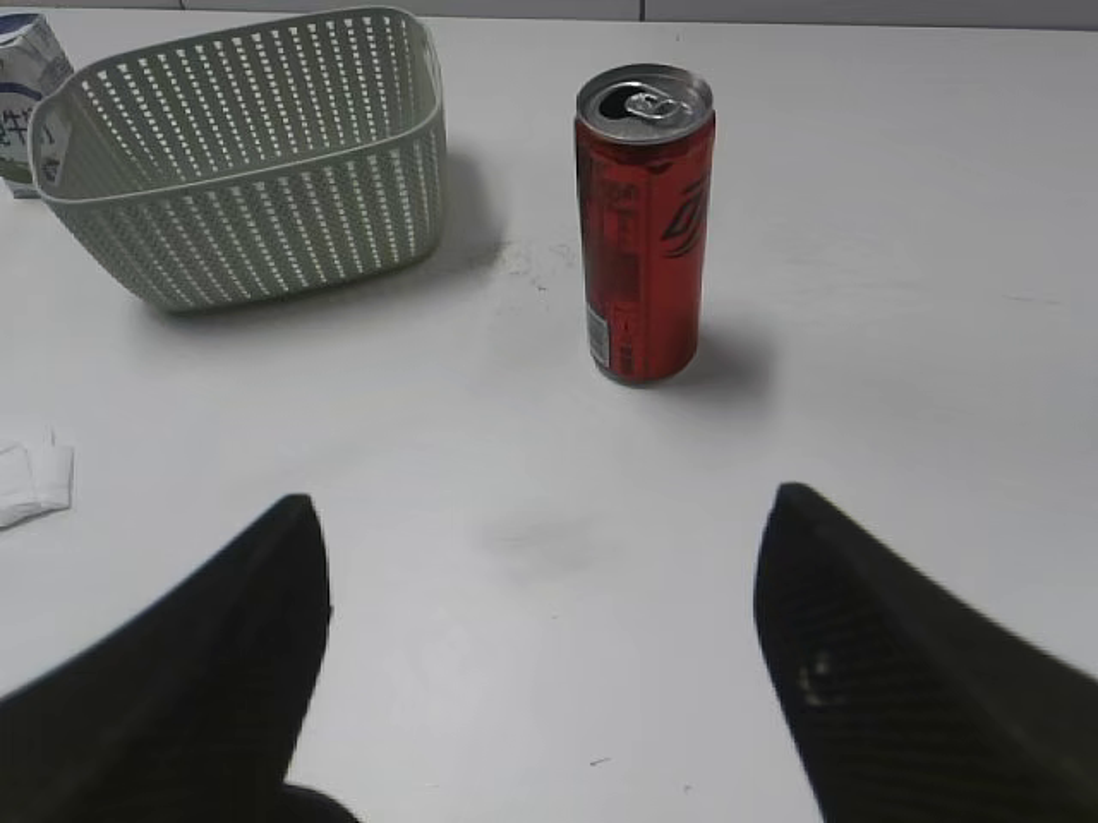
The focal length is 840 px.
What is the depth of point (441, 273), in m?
0.470
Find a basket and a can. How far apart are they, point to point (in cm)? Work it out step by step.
Basket: at (265, 120), depth ≈ 52.3 cm
Can: at (645, 119), depth ≈ 30.6 cm
Offset in the image plane ≈ 22.1 cm
Depth offset = 52.3 − 30.6 = 21.7 cm
Distance = √(offset in the image plane² + depth offset²) = √(22.1² + 21.7²) = 31.0 cm
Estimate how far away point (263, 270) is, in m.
0.432
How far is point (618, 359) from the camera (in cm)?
38.9
